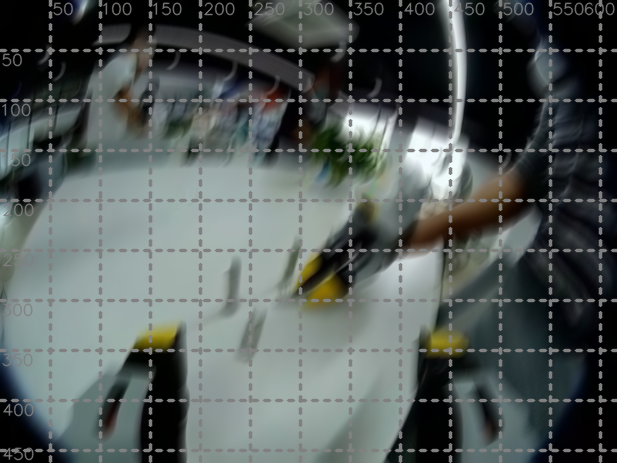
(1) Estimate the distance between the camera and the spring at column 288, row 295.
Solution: approximately 25.6 cm
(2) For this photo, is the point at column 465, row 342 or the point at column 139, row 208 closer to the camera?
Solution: the point at column 465, row 342
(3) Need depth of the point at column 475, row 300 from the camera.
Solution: approximately 25.2 cm
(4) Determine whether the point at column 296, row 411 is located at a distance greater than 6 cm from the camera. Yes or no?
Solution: yes
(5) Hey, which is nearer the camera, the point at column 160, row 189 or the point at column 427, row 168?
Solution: the point at column 160, row 189
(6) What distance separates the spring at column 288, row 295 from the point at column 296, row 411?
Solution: approximately 15.0 cm
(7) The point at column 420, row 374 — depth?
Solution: approximately 6.8 cm
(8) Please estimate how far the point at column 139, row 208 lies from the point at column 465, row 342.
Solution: approximately 70.6 cm
